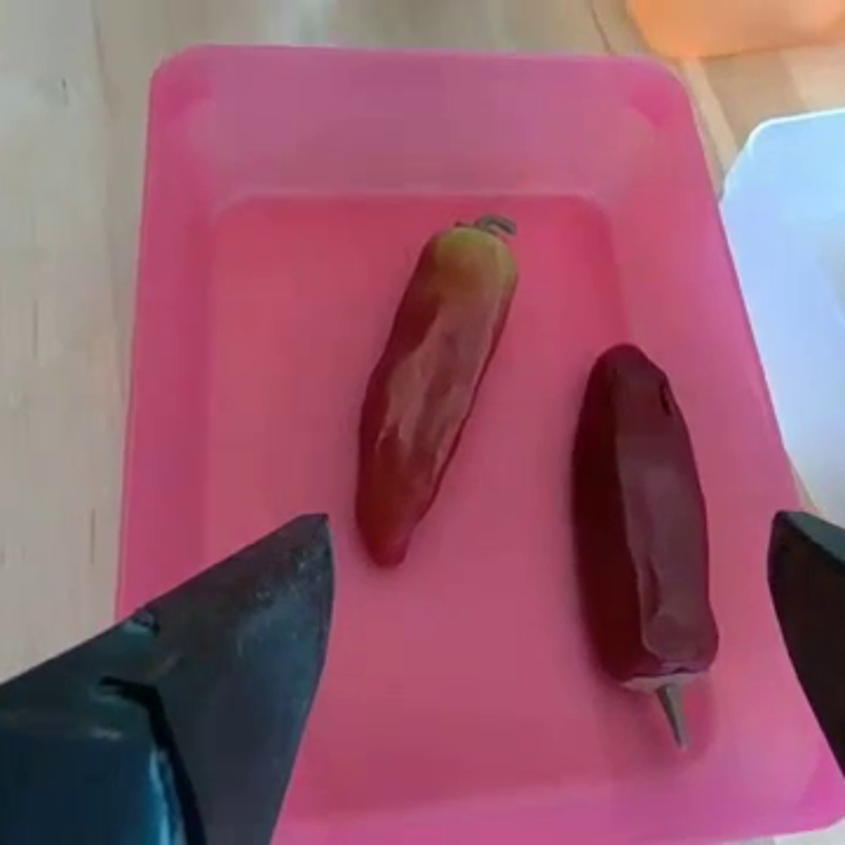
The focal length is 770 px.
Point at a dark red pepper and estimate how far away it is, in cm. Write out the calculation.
Pixel: (461, 289)
Opposite edges: (377, 366), (471, 403)
Size in the image = √((471 − 377)² + (403 − 366)²) = 101 px
Real size ≈ 3.4 cm
Depth = focal length × real size ÷ size in the image = 770 × 3.4 ÷ 101 = 25.9 cm
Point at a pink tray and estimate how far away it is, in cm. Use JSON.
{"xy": [329, 151], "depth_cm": 29.5}
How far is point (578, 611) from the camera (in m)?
0.262
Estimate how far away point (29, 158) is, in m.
0.303
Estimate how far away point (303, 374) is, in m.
0.282
